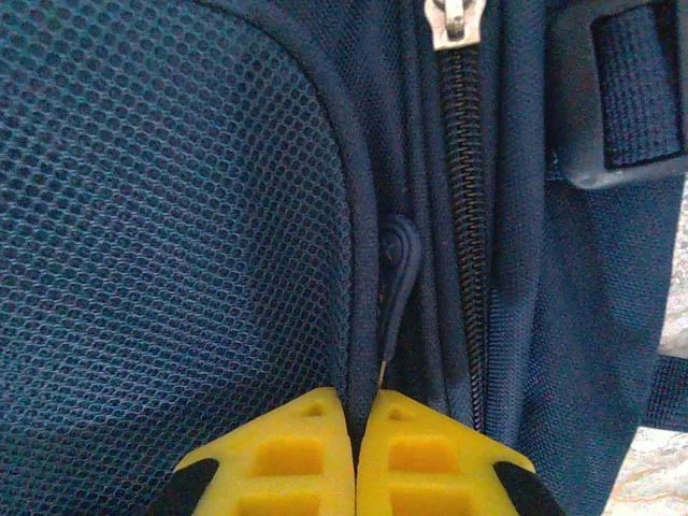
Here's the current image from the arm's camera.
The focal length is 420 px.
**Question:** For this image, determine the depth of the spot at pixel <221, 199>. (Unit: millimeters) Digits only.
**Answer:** 83

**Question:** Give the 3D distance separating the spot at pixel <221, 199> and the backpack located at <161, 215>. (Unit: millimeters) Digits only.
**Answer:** 12

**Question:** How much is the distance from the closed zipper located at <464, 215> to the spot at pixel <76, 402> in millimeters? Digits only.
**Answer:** 91

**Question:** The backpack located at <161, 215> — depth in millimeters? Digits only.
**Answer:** 81

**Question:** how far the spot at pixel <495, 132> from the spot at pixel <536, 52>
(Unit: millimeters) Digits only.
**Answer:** 19

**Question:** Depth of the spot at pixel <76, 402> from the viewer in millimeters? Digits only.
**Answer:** 84

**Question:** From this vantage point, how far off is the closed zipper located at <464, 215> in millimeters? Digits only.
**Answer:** 96

